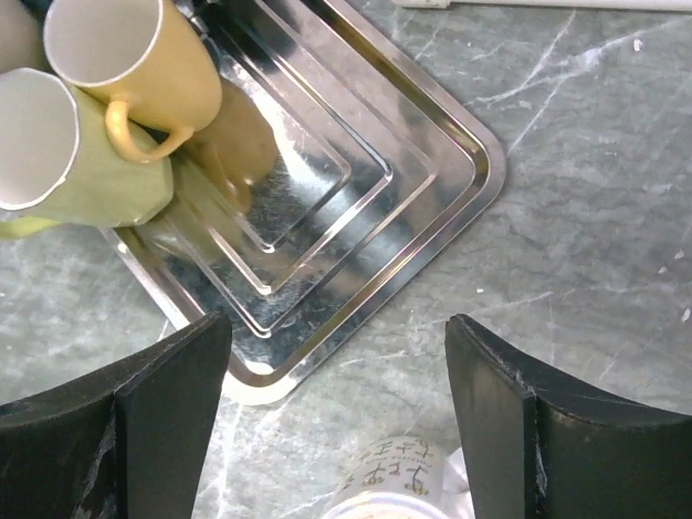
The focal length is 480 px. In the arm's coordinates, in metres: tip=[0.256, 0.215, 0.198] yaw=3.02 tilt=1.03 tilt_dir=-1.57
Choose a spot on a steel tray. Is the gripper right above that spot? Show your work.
Steel tray: pixel (293, 260)
Where the gripper would land: (403, 330)
Error right in the image ≈ -0.081 m
Error up in the image ≈ 0.052 m
Image right, in the arm's axes = (cos(yaw), sin(yaw)) = (cos(3.02), sin(3.02)) = (-0.993, 0.121)
Image up, in the arm's axes = (-sin(yaw), cos(yaw)) = (-0.121, -0.993)
Move = error right · image right + error up · image up = -0.081 · (-0.993, 0.121) + 0.052 · (-0.121, -0.993) = (0.074, -0.061) m
Goal = tip + move = (0.256, 0.215) + (0.074, -0.061) = (0.330, 0.154) m
Length of the move = √(0.074² + (-0.061)²) = 0.096 m
Lined up (within 0.02 m)? 0.096 ≥ 0.02, so no
